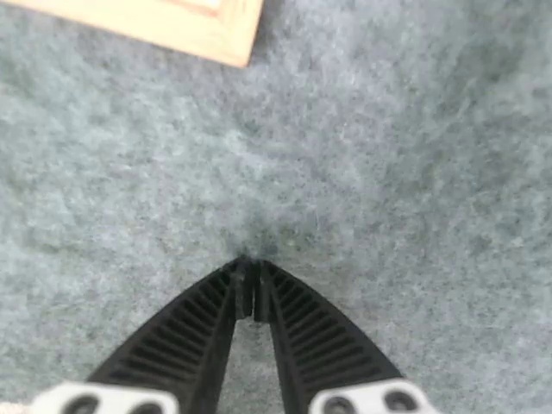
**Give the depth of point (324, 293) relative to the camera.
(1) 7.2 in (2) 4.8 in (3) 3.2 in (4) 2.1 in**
2

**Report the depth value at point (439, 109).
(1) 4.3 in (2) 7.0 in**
1

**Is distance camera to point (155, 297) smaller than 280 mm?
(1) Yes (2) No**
1

